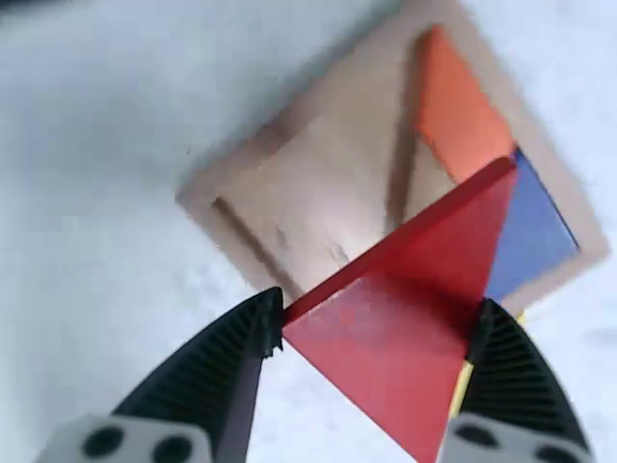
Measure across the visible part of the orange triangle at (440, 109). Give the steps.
Actual size ≈ 2.4 cm
Edges: (416, 126), (479, 84)
Size in the image = √((479 - 416)² + (126 - 84)²) = 76 px
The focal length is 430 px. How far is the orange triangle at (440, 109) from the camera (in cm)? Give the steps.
Distance from the camera = focal length × actual size / size in the image = 430 × 2.4 / 76 = 13.6 cm
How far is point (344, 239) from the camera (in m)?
0.169
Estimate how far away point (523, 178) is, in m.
0.156
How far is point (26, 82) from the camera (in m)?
0.145
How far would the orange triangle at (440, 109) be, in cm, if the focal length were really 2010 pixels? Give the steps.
Distance from the camera = focal length × actual size / size in the image = 2010 × 2.4 / 76 = 63.5 cm
